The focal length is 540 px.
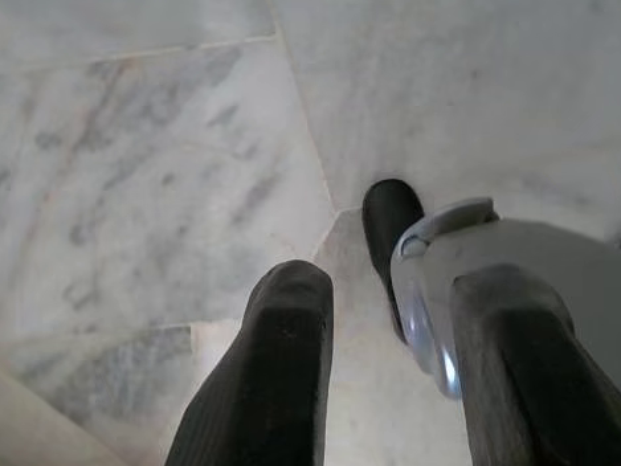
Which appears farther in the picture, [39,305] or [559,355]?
[39,305]

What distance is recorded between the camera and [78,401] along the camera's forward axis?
2.195ft

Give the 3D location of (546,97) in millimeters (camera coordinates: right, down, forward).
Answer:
(269, -155, 597)

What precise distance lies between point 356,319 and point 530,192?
0.820 ft

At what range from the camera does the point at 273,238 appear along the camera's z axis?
2.087 feet

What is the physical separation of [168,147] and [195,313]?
19.7 cm

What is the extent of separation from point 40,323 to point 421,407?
469 mm

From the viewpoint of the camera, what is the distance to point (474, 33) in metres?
0.601

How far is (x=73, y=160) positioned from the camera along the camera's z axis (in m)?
0.655

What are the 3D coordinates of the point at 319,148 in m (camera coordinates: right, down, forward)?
(0.012, -0.096, 0.624)

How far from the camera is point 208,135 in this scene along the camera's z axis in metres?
0.637

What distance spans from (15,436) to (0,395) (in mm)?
54

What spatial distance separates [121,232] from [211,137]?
15.6 cm

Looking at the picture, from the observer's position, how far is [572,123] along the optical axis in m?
0.595

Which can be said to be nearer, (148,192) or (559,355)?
(559,355)

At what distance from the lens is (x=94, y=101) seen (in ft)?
2.128

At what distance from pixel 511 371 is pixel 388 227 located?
528 mm

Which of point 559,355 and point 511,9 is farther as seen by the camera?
point 511,9

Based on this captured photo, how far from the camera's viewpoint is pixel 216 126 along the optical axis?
63.5cm

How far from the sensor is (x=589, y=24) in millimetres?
589

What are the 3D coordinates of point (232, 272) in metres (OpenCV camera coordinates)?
(-0.091, 0.047, 0.643)
